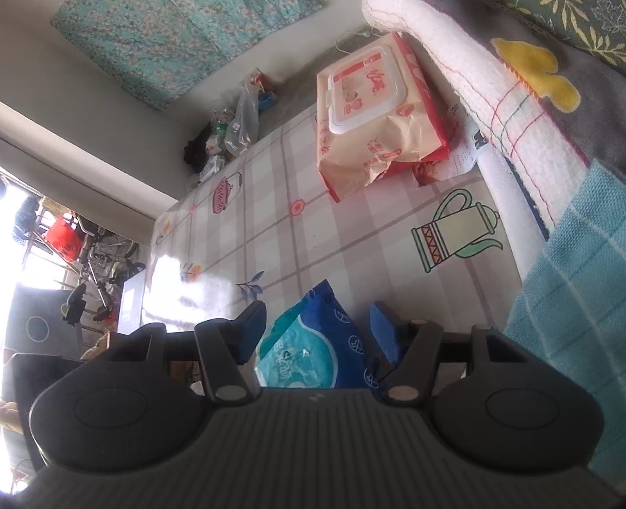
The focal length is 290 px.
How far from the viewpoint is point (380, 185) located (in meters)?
0.252

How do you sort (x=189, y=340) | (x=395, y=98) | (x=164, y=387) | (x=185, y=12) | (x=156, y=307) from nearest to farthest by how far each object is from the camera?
(x=164, y=387) → (x=189, y=340) → (x=395, y=98) → (x=156, y=307) → (x=185, y=12)

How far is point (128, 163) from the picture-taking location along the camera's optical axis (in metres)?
1.501

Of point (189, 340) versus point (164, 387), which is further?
point (189, 340)

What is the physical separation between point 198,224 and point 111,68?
74.31 inches

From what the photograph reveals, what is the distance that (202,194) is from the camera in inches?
19.96

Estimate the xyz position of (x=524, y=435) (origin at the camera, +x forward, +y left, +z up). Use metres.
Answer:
(0.037, -0.041, -0.038)

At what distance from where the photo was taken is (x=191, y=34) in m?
1.313

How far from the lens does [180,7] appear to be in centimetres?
113.4

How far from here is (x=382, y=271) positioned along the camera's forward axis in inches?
8.74

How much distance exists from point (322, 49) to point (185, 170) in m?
1.236

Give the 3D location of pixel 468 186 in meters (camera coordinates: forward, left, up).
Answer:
(0.198, -0.115, 0.042)

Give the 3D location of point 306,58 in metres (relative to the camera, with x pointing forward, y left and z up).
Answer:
(1.581, 0.064, 1.157)

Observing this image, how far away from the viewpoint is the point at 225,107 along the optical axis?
1.785 metres

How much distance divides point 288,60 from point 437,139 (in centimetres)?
178.4

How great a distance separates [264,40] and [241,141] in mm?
658

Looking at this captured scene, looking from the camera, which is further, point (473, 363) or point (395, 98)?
point (395, 98)

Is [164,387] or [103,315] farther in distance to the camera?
[103,315]

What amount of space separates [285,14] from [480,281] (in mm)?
1751

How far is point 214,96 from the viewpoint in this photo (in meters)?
1.772

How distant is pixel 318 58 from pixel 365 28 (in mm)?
355

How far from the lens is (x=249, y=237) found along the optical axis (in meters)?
0.359

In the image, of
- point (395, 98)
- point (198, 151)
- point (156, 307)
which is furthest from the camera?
point (198, 151)
